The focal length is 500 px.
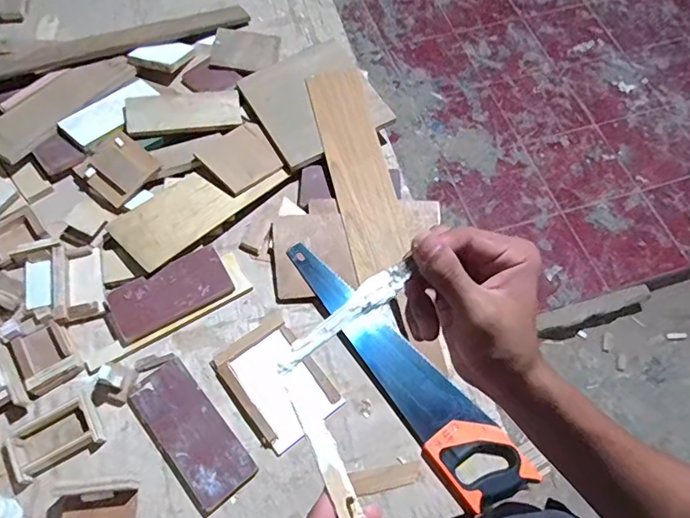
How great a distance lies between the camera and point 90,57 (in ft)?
3.647

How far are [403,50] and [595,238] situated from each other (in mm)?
1047

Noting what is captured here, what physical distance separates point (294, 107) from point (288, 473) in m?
0.675

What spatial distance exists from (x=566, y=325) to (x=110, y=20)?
1486 mm

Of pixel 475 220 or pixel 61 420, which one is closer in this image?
pixel 61 420

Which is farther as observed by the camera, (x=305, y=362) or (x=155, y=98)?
(x=155, y=98)

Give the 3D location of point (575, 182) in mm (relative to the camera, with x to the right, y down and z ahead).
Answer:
(776, -260, 1690)

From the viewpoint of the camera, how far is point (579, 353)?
152.2cm

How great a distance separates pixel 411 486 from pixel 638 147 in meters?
1.582

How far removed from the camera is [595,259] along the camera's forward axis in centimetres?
158.8

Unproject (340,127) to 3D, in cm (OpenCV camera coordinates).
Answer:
(-0.9, -25.8, 98.4)

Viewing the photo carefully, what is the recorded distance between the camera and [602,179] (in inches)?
67.53

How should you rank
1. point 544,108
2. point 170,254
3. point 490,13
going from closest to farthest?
point 170,254 < point 544,108 < point 490,13

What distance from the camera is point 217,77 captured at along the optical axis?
110.0cm

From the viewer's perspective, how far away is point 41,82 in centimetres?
102.3

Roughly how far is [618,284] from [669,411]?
1.313 feet

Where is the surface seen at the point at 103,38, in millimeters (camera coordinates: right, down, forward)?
(-544, -497, 1127)

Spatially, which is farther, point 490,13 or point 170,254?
point 490,13

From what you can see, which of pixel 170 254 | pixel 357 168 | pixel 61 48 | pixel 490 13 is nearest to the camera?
pixel 170 254

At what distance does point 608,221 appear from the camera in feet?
5.408

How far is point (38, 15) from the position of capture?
45.92 inches

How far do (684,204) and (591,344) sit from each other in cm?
60.6

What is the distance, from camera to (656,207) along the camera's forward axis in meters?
1.678
